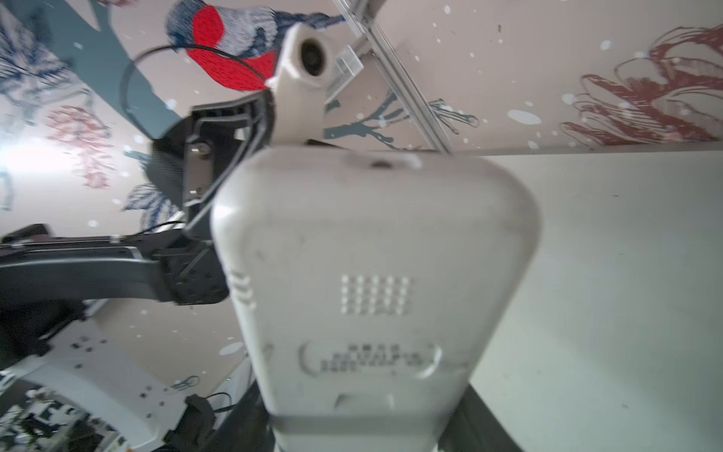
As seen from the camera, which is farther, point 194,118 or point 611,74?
point 611,74

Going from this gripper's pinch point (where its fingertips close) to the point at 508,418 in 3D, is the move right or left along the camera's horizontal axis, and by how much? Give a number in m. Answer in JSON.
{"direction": "right", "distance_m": 0.140}

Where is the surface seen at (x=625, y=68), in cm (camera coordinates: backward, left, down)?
(-32.2, -33.7, -18.3)

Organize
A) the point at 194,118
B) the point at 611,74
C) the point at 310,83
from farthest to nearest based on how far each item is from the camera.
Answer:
the point at 611,74
the point at 310,83
the point at 194,118

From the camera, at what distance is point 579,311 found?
25.5 centimetres

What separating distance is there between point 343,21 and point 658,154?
0.651 m

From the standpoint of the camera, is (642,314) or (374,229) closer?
(374,229)

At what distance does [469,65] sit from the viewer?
508 mm

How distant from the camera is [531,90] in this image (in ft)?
1.443

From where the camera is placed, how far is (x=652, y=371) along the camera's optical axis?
195 millimetres

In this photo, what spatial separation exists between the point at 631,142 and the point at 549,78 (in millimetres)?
144

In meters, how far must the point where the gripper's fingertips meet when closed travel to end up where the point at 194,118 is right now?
0.140

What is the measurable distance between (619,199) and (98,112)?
93.2cm

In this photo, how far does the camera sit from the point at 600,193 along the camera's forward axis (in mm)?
327

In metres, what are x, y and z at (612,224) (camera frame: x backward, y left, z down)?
(-0.290, -0.289, 0.003)

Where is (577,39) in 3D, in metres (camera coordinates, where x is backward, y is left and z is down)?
(-0.342, -0.293, -0.230)

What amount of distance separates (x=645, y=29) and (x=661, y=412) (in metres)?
0.364

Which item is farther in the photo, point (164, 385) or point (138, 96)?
point (138, 96)

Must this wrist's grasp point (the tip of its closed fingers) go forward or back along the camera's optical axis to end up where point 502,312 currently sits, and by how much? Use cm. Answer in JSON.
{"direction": "back", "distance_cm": 4.5}

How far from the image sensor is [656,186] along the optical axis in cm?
28.6

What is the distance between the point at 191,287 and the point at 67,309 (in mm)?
219

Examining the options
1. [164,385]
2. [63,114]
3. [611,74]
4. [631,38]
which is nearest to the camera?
[631,38]

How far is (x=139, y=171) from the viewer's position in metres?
0.589

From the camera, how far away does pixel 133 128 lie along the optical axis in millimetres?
570

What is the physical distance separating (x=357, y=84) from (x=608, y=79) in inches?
19.80

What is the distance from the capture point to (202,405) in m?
0.418

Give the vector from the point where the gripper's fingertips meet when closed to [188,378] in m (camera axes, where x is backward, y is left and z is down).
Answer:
(-0.611, 0.477, 0.357)
